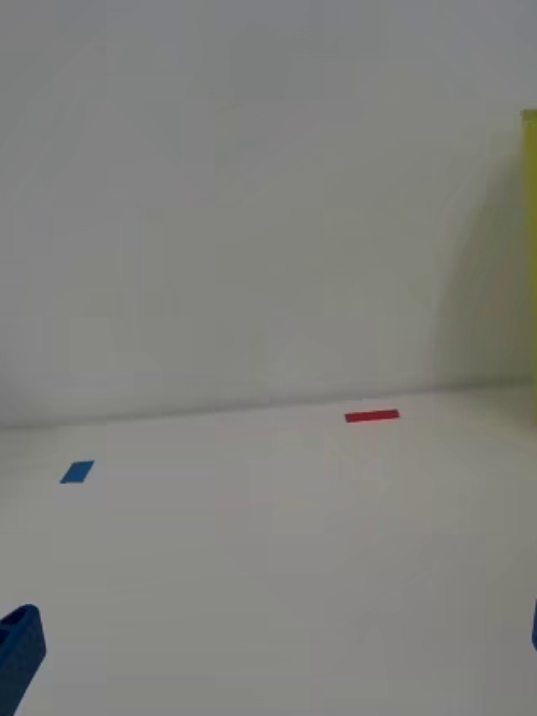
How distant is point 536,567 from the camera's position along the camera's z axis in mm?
339

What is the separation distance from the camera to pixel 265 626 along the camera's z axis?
31.9 cm

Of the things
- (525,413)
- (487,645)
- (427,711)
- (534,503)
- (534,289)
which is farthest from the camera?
(525,413)

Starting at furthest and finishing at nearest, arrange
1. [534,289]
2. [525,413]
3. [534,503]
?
[525,413], [534,289], [534,503]

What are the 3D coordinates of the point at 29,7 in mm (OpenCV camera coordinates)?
(-175, -255, 522)

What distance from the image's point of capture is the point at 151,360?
603mm

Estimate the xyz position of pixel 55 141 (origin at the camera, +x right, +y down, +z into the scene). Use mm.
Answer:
(-168, -169, 550)

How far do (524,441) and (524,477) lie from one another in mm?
57

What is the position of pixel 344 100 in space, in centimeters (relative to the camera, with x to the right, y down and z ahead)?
(5.9, -19.5, 53.0)

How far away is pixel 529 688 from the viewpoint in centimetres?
25.9

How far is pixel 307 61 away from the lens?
523mm

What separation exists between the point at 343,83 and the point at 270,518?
1.087ft

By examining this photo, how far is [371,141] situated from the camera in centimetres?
53.8

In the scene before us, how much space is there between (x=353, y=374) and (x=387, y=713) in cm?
36.7

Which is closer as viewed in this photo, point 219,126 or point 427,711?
point 427,711

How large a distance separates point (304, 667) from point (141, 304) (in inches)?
14.75

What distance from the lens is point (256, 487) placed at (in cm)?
46.5

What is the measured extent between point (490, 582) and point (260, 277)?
1.079 ft

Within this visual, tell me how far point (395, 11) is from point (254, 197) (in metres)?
0.168

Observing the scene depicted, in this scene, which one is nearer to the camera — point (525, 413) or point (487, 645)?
point (487, 645)

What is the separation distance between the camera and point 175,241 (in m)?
0.570

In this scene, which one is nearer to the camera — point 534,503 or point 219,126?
point 534,503

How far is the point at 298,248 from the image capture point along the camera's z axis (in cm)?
56.6
